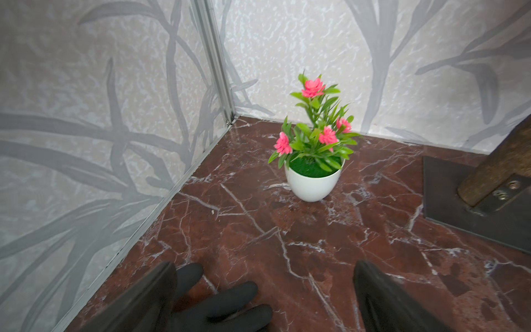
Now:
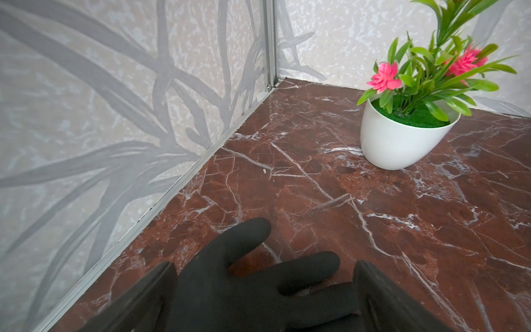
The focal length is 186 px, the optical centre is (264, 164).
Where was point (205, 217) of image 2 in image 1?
[160, 261]
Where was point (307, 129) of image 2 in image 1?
[252, 168]
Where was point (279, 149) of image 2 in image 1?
[227, 189]
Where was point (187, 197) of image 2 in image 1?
[145, 243]
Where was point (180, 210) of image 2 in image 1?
[139, 256]
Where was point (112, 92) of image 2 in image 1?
[72, 168]
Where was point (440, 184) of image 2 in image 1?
[346, 211]
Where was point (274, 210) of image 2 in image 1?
[217, 248]
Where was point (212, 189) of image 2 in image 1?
[167, 234]
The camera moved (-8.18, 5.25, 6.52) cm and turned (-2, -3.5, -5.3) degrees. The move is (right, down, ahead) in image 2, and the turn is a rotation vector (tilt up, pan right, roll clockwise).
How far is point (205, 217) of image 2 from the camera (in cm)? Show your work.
Same point in image 1: (160, 261)
Lens distortion: small, but non-square pixels can throw off triangulation
Estimated depth ≈ 24.6 cm
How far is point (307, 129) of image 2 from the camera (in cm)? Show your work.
Same point in image 1: (252, 168)
Lens distortion: small
With the camera's turn undone = (252, 168) rotated by (2, 3.5, 5.3) degrees = (263, 161)
Parallax in x = 263 - 307 = -44 px
Pixels from centre = 263 - 264 = -1 px
Depth = (focal length * move right - pixels from centre * move ahead) / parallax = (186 * (-8.18) - (-1) * 6.52) / (-44) = (-1521.48 - (-6.52)) / (-44) = -1514.96 / (-44) = 34.4 cm
